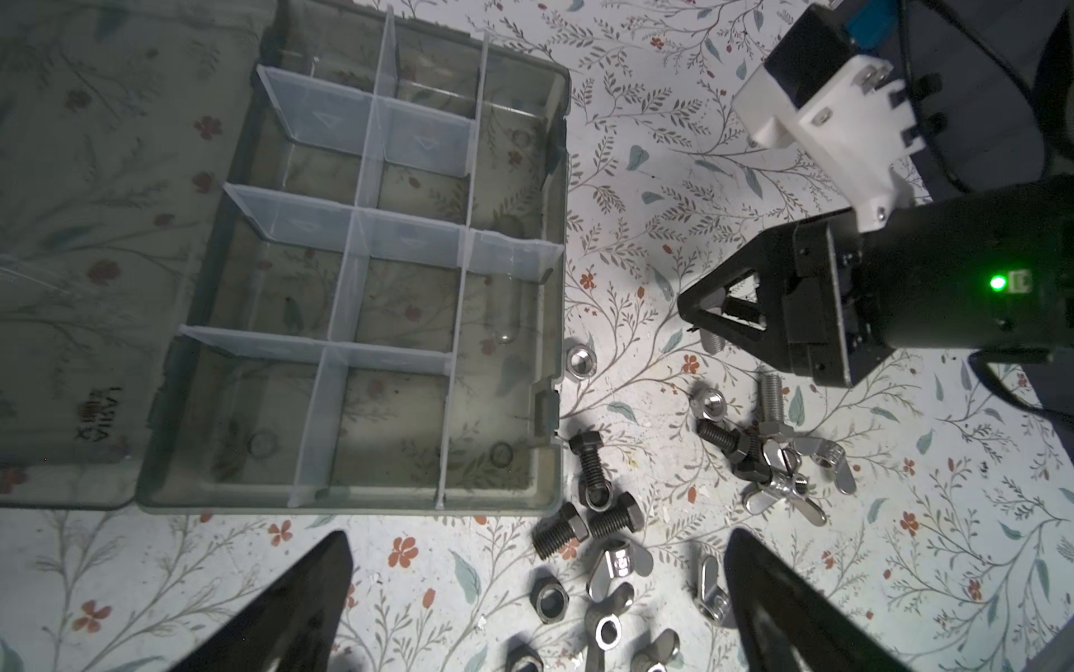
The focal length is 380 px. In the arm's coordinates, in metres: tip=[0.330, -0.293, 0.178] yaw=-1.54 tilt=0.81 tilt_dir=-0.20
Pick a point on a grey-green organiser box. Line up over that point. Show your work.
Grey-green organiser box: at (547, 466)
Going straight down, the gripper lands at: (483, 510)
Error right in the image ≈ 0.043 m
Error up in the image ≈ 0.020 m
Image right, in the arm's axes = (cos(yaw), sin(yaw)) = (cos(-1.54), sin(-1.54)) = (0.031, -1.000)
Image up, in the arm's axes = (-sin(yaw), cos(yaw)) = (1.000, 0.031)
Move = error right × image right + error up × image up = 0.043 × (0.031, -1.000) + 0.020 × (1.000, 0.031) = (0.021, -0.042) m
Target = tip + move = (0.330, -0.293) + (0.021, -0.042) = (0.351, -0.335) m
Length of the move = √(0.021² + (-0.042)²) = 0.047 m
Lined up to begin with (within 0.02 m)? 0.047 ≥ 0.02, so no
